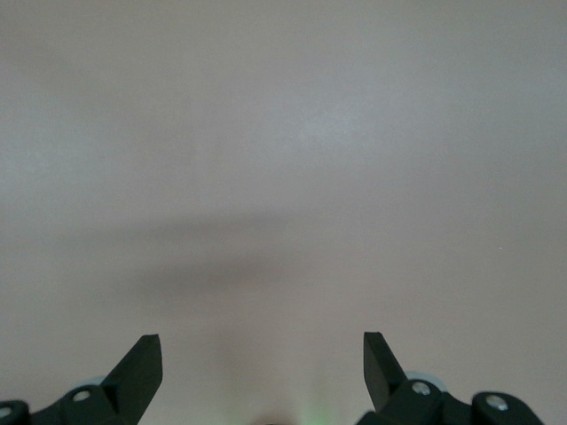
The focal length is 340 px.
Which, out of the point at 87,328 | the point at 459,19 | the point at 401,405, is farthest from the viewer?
the point at 87,328

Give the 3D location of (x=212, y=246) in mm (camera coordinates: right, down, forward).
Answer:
(-136, 65, 660)

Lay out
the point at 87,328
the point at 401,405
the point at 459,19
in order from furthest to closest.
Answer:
the point at 87,328 → the point at 459,19 → the point at 401,405

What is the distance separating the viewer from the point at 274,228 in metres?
0.653

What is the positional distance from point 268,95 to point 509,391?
0.768 metres

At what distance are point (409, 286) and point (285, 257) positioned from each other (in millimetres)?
249

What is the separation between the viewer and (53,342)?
2.264ft

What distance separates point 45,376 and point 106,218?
0.364m

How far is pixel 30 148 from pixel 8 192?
3.74 inches

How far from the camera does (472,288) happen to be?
2.182ft

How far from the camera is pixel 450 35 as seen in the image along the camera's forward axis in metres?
0.597

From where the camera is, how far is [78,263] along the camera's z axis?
0.664 meters

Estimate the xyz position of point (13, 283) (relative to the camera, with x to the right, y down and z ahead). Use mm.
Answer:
(-530, 139, 670)

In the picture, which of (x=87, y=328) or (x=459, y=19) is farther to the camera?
(x=87, y=328)

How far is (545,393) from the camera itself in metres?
0.700

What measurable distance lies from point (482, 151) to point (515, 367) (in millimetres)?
449

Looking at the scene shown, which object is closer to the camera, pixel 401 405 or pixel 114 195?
pixel 401 405

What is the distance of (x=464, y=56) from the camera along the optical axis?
23.69 inches

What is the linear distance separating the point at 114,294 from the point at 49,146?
30.3 cm

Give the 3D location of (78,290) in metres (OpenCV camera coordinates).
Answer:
(-0.404, 0.154, 0.672)

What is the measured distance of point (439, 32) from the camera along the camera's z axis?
0.596 metres

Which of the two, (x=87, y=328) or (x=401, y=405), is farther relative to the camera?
(x=87, y=328)

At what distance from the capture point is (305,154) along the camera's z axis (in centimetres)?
63.5
